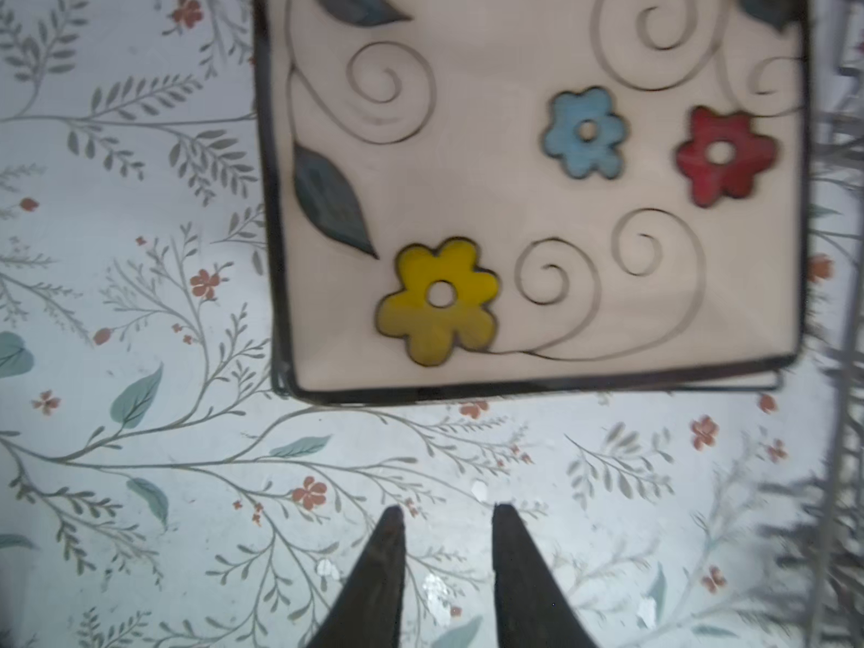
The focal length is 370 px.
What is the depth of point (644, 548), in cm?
19.9
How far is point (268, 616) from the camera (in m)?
0.183
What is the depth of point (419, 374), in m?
0.139
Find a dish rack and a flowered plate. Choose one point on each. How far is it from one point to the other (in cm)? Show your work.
Dish rack: pixel (863, 542), depth ≈ 20.8 cm
Flowered plate: pixel (536, 183), depth ≈ 14.7 cm
Difference in the image plane ≈ 26.3 cm
Depth difference = 20.8 − 14.7 = 6.1 cm
Distance = √(difference in the image plane² + depth difference²) = √(26.3² + 6.1²) = 27.0 cm
